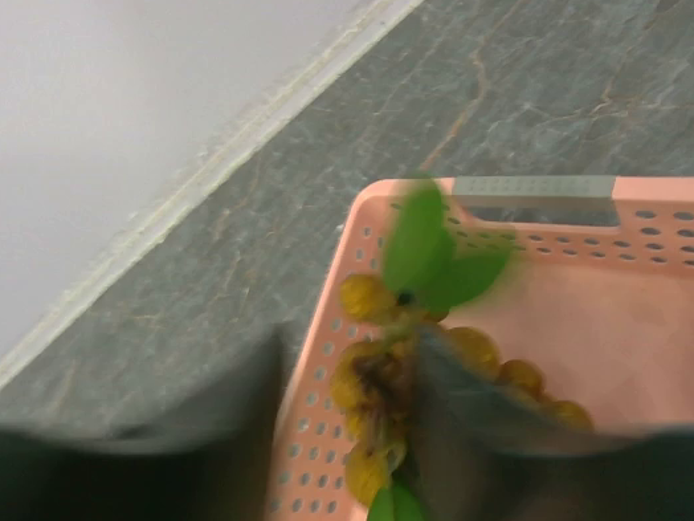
How far away from the viewer does point (172, 96) sit? The distance from the camera to point (172, 96) is 51.2 centimetres.
How far off is point (25, 203) from whoever took this picture? Seen from the camera, point (25, 203) lies at a depth of 54.9 centimetres.
Not the pixel distance, the real one: how far is point (547, 20) from point (130, 247)? The straight-line distance between point (547, 20) and point (130, 247) is 49.4 centimetres.
Taking 100 centimetres as the threshold, is point (130, 247) beyond it from the camera? No
Point (351, 119) is further than point (670, 223) by how much? Compared with point (670, 223), point (351, 119) is farther from the lens by 25.3 centimetres.
Tell me by how much point (547, 20) is farther from the camera than point (661, 259). Point (547, 20) sits deeper in the scene than point (661, 259), by 13.0 centimetres.
